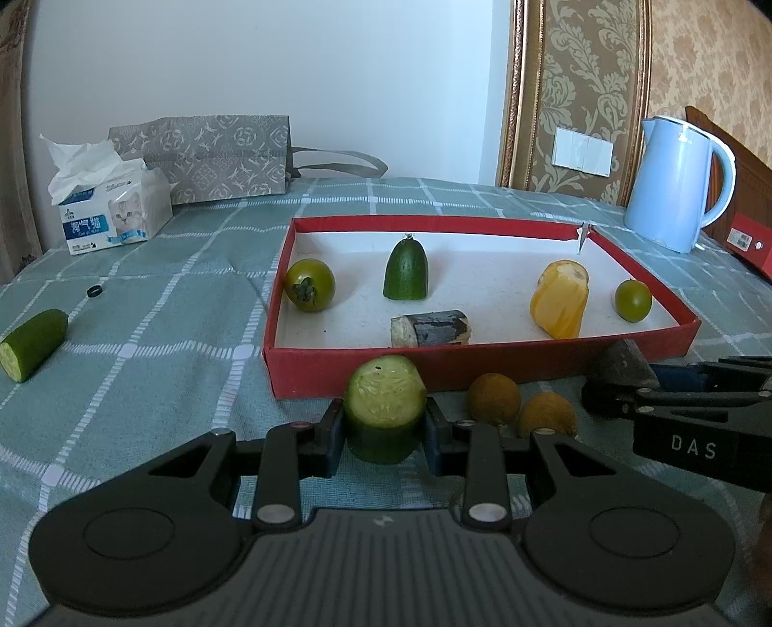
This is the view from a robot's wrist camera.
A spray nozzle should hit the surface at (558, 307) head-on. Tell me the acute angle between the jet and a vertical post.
84°.
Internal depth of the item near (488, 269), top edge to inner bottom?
1.3 in.
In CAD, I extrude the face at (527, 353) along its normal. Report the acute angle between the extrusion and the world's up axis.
87°.
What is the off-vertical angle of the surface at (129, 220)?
4°.
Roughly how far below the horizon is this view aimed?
33°.
